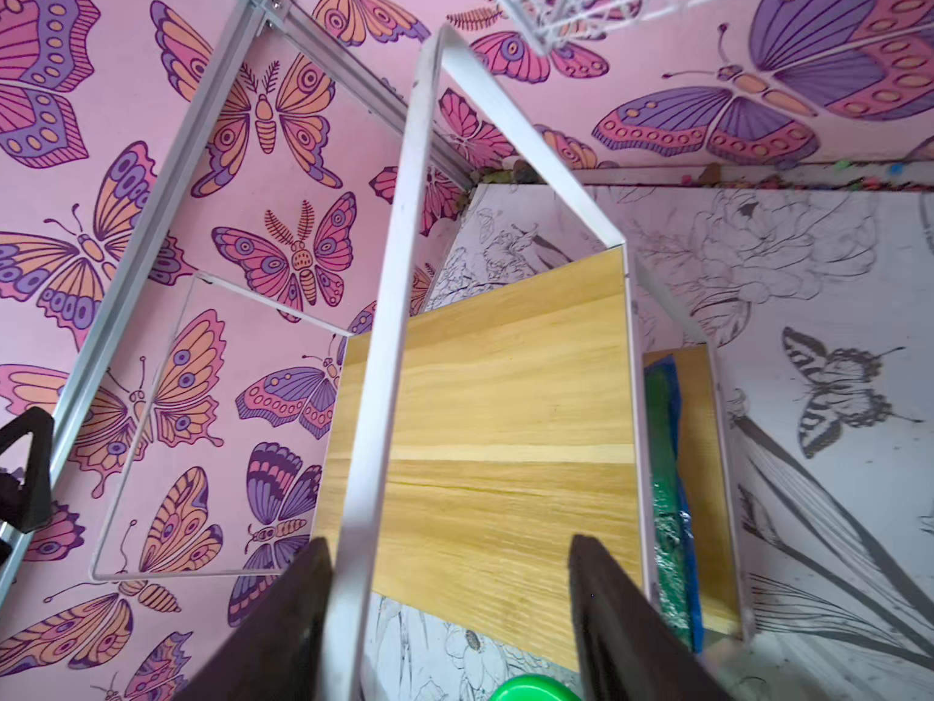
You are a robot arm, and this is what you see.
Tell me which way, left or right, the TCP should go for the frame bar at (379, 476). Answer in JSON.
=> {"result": "left"}
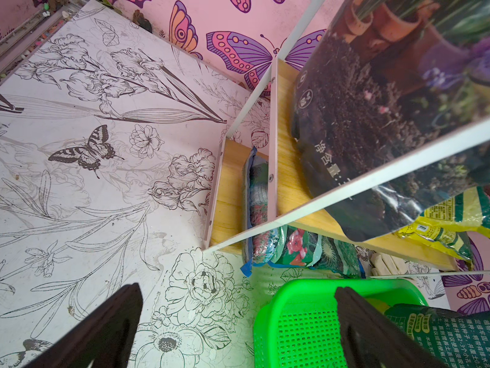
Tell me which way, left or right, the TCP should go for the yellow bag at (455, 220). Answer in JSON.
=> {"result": "right"}
